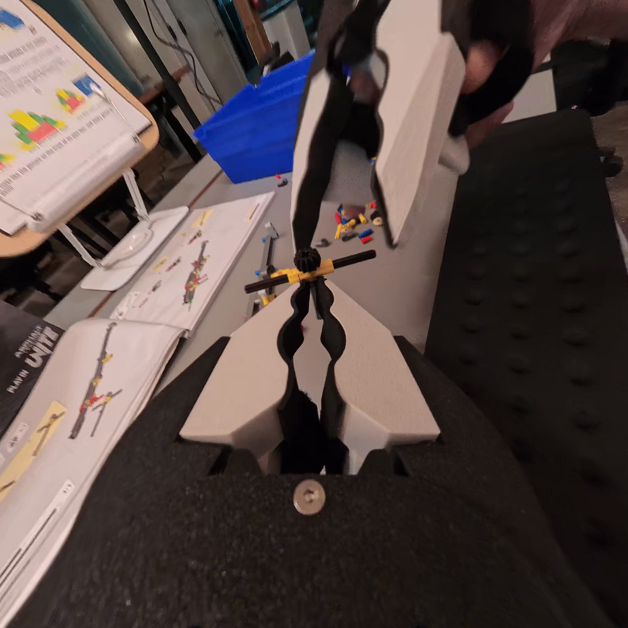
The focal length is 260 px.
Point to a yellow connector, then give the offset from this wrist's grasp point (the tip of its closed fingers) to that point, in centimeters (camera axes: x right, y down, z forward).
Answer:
[294, 276], offset (-1.0, -0.5, -1.7)

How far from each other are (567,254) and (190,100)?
5.228 meters

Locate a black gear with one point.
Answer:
[305,259]

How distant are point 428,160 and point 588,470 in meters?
0.141

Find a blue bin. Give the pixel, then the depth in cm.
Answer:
[258,129], 40.7 cm

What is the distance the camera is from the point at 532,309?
0.155 metres

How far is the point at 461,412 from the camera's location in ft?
0.230

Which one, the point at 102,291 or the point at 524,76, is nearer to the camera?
the point at 524,76

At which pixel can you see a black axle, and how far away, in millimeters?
(353, 257), 139 millimeters

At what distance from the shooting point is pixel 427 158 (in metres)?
0.087

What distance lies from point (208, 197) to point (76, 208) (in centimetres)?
22.4

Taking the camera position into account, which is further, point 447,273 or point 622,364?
point 447,273

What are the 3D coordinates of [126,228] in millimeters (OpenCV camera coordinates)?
(-1697, -769, 2379)

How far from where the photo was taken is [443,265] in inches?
8.01

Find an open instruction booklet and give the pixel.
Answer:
(190, 265)

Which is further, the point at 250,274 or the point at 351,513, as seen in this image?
the point at 250,274

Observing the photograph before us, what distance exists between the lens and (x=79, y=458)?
0.253 metres

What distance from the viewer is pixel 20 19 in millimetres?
367

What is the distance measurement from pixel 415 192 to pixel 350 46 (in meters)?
0.104

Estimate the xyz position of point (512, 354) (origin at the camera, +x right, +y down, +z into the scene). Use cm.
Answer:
(11.0, 2.2, 14.6)

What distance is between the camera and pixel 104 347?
32.1 centimetres

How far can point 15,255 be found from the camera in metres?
0.345
